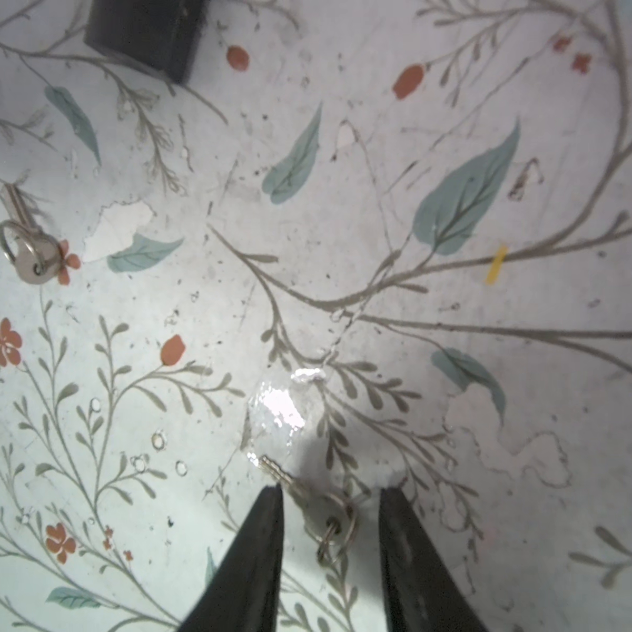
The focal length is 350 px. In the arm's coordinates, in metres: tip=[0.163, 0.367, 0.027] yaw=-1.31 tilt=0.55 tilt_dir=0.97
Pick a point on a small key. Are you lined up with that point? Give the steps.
Small key: at (323, 511)
Going straight down, the gripper lands at: (338, 494)
Error right in the picture ≈ -0.004 m
Error up in the picture ≈ -0.005 m
Picture right, in the arm's axes = (cos(yaw), sin(yaw)) = (cos(-1.31), sin(-1.31)) = (0.258, -0.966)
Picture up, in the arm's axes = (-sin(yaw), cos(yaw)) = (0.966, 0.258)
Move = error right · picture right + error up · picture up = -0.004 · (0.258, -0.966) + (-0.005) · (0.966, 0.258) = (-0.006, 0.003) m
Goal = tip + move = (0.163, 0.367) + (-0.006, 0.003) = (0.157, 0.370) m
Length of the move = √((-0.006)² + 0.003²) = 0.007 m
Lined up (within 0.02 m)? 0.007 < 0.02, so yes
